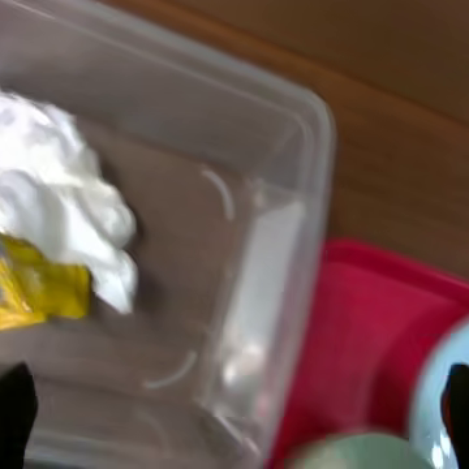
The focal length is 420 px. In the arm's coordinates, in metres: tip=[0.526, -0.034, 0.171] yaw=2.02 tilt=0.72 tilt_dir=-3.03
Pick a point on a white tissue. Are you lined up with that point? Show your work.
White tissue: pixel (31, 183)
Spot straight below the gripper: (161, 349)
Gap right in the image ≈ -0.073 m
Gap up in the image ≈ 0.083 m
Image right, in the arm's axes = (cos(yaw), sin(yaw)) = (cos(2.02), sin(2.02)) = (-0.434, 0.901)
Image up, in the arm's axes = (-sin(yaw), cos(yaw)) = (-0.901, -0.434)
Move = gap right * image right + gap up * image up = -0.073 * (-0.434, 0.901) + 0.083 * (-0.901, -0.434) = (-0.043, -0.102) m
New position = tip + move = (0.526, -0.034) + (-0.043, -0.102) = (0.483, -0.136) m
Distance to move = sqrt((-0.043)^2 + (-0.102)^2) = 0.111 m
Lined up (within 0.02 m)? 0.111 >= 0.02, so no
